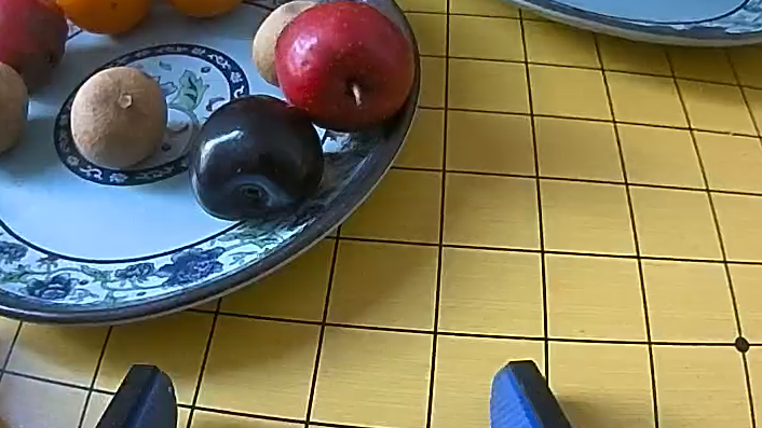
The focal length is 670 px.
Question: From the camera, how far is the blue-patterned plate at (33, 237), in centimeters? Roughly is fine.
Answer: It's 15 cm away.

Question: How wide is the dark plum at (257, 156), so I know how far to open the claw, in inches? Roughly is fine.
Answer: Something like 1 in.

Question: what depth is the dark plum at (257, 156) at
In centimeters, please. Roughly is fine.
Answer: Around 14 cm.

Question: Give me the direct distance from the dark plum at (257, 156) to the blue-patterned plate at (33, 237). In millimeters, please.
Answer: Around 63 mm.

